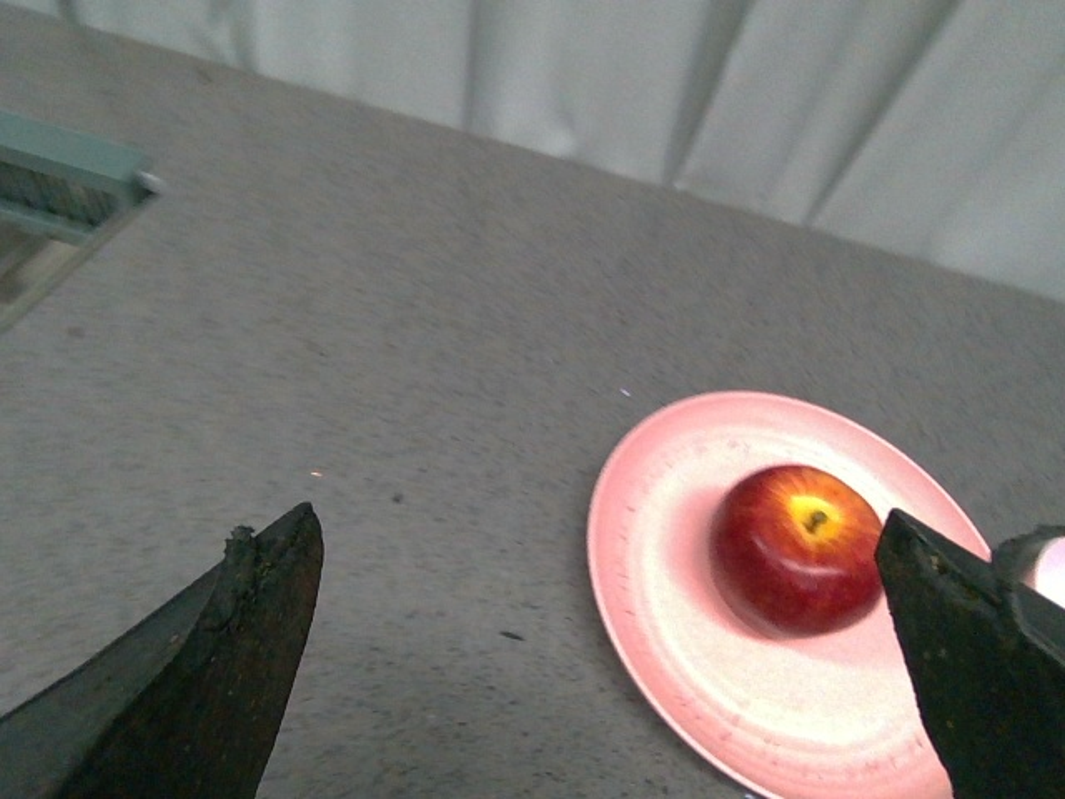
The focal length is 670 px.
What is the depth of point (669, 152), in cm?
58.3
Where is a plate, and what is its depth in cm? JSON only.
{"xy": [666, 631], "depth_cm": 32.7}
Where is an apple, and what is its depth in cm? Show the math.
Location: (797, 548)
Opposite edges: (747, 602), (856, 492)
Span in the image = √((856 - 747)² + (602 - 492)²) = 155 px
Actual span ≈ 7.1 cm
Distance = focal length × actual span / span in the image = 670 × 7.1 / 155 = 30.7 cm
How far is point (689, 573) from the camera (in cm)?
35.0
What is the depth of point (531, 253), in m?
0.520
